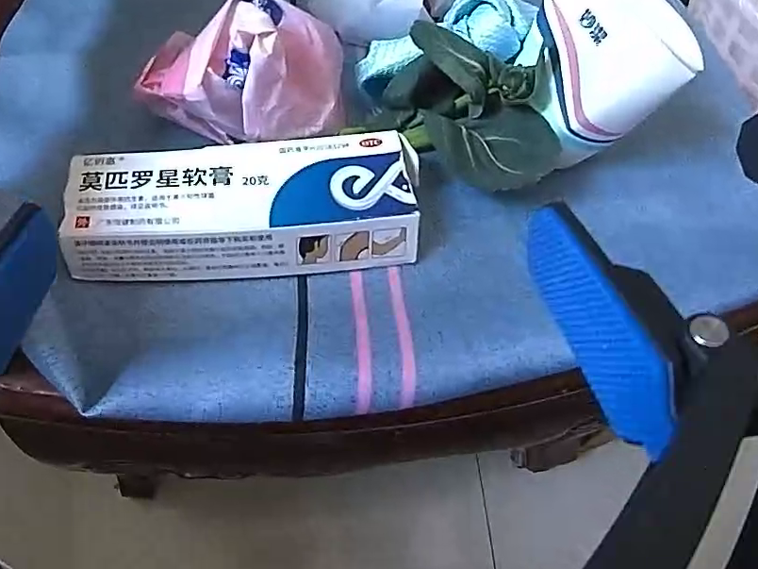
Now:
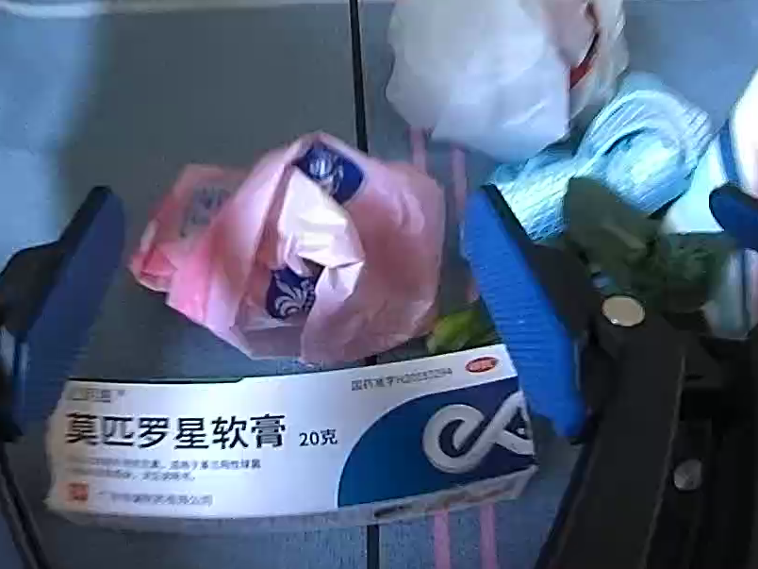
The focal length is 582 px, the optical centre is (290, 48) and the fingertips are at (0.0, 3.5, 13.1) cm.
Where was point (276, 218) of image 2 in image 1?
[227, 28]
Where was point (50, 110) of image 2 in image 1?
[78, 34]
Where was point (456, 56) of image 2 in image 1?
out of view
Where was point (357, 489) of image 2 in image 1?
[283, 215]
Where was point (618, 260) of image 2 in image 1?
[458, 71]
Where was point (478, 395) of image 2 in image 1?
[370, 161]
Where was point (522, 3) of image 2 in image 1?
out of view
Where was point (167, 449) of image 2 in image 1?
[150, 189]
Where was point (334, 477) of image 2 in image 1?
[266, 205]
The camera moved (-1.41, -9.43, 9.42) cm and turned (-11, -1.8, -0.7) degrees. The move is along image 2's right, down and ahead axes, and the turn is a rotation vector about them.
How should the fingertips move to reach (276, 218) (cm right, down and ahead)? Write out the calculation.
Same point in image 1: (227, 28)
Lens distortion: small
Without the rotation = (227, 28) rotated by (11, 1.8, 0.7) degrees = (245, -86)
Shift in y = -86 - 218 = -304 px
Pixels from centre = -86 - 48 = -134 px
Depth = (focal length * move down - pixels from centre * move ahead) / shift = (582 * (-9.43) - (-134) * 9.42) / (-304) = (-5488.26 - (-1262.28)) / (-304) = -4225.98 / (-304) = 13.9 cm
Right of the camera = (x - centre x) * depth / focal length = (276 - 290) * 13.9 / 582 = -0.3 cm
Down from the camera = (y - centre y) * depth / focal length = (218 - 48) * 13.9 / 582 = 4.1 cm
From the fingertips = (right, down, depth) - fingertips = (-0.3, 4.1, 13.9) - (0.0, 3.5, 13.1) = (-0.3, 0.6, 0.8) cm
If I closed now, would that point be between the fingertips? maybe
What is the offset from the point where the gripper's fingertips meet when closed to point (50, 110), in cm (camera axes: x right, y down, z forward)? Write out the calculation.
Same point in image 1: (78, 34)
Lens distortion: noticeable, but triangulation still works here
Without the rotation = (78, 34) rotated by (11, 1.8, 0.7) degrees = (95, -81)
Shift in y = -81 - 110 = -191 px
Pixels from centre = -81 - 48 = -129 px
Depth = (focal length * move down - pixels from centre * move ahead) / shift = (582 * (-9.43) - (-129) * 9.42) / (-191) = (-5488.26 - (-1215.18)) / (-191) = -4273.08 / (-191) = 22.4 cm
Right of the camera ~ -9.9 cm
Down from the camera ~ 2.6 cm
From the fingertips = (right, down, depth) - fingertips = (-9.9, 2.6, 22.4) - (0.0, 3.5, 13.1) = (-9.9, -0.9, 9.3) cm
If I closed now, would that point be between the fingertips? no
